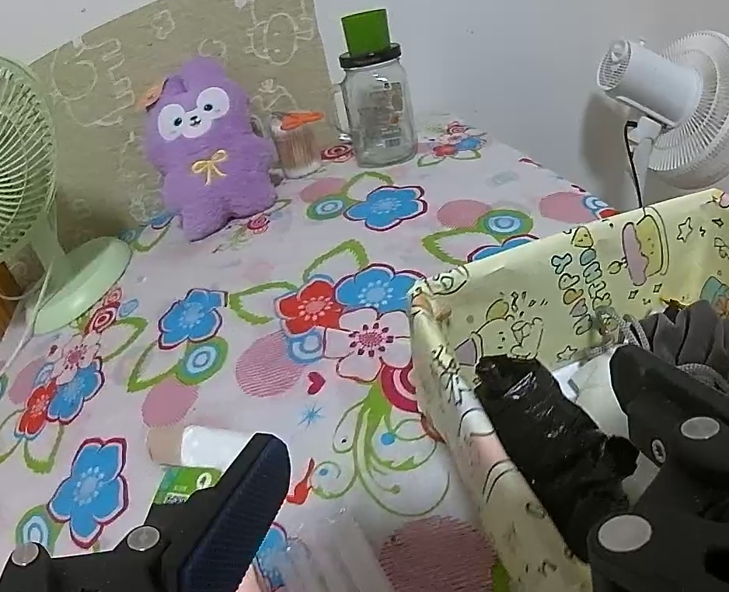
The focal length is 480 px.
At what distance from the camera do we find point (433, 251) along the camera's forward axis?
40.2 cm

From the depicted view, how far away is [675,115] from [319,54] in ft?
1.81

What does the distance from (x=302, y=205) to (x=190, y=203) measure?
0.430ft

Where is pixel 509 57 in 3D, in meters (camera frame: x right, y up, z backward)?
(0.213, 0.383, -0.670)

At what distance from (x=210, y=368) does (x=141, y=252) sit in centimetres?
28.8

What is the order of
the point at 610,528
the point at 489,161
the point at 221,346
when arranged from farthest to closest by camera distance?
the point at 489,161 > the point at 221,346 > the point at 610,528

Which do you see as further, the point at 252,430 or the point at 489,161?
the point at 489,161

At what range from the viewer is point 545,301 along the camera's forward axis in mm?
222

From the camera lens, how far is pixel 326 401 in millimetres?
302

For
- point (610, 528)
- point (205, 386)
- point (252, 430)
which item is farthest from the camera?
point (205, 386)

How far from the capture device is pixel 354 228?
464 mm

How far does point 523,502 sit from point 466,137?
0.54 m

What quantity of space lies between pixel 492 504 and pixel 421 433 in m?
0.12

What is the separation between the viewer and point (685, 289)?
24.3 cm

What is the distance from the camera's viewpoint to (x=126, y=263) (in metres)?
0.54

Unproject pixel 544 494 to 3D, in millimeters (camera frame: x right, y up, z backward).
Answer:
(69, -80, -169)

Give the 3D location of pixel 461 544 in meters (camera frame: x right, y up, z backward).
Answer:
(0.042, -0.121, -0.207)

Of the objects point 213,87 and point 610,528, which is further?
point 213,87

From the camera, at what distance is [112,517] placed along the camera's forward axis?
26.6 cm

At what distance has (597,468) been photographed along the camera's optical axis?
6.36 inches

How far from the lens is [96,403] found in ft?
1.18

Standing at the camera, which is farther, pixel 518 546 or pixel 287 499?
pixel 287 499

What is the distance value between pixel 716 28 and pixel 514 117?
56.6 cm
